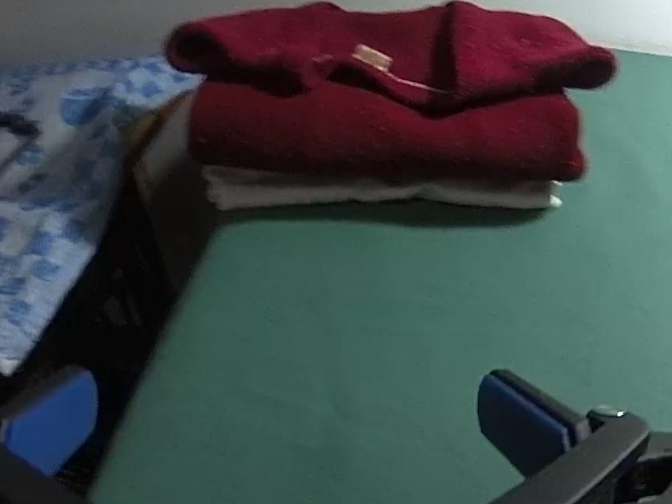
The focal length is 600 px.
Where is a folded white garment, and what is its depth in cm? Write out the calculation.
Pixel: (378, 195)
Edges: (206, 188), (559, 204)
Size in the image = sqrt((559 - 206)^2 + (204 - 188)^2) = 353 px
Physical size ≈ 26.1 cm
Depth = focal length * physical size / size in the image = 600 * 26.1 / 353 = 44.4 cm
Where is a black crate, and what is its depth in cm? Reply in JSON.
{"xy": [124, 306], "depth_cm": 81.4}
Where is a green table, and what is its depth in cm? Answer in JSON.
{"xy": [434, 322], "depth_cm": 33.5}
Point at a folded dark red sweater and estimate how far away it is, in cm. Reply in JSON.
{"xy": [383, 106], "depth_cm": 39.2}
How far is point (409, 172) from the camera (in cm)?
40.0
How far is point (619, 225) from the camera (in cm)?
37.9
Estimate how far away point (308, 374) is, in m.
0.319
